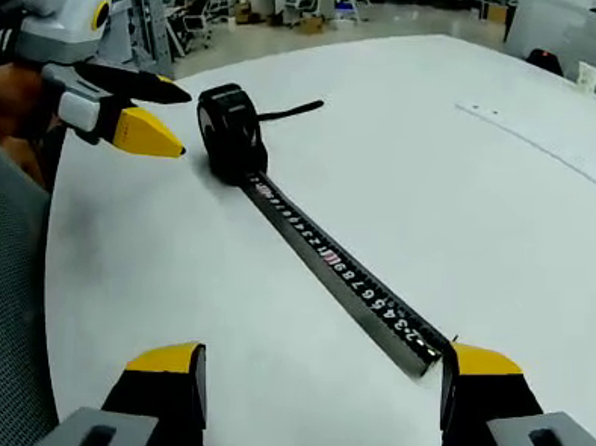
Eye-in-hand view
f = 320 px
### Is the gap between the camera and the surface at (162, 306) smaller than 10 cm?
Nope.

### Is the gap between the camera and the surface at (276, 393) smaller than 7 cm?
Nope.

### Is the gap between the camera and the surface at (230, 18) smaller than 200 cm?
Nope.

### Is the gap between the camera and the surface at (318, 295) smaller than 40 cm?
Yep.

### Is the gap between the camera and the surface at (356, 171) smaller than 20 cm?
Nope.

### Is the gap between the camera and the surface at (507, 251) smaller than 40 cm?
Yep.

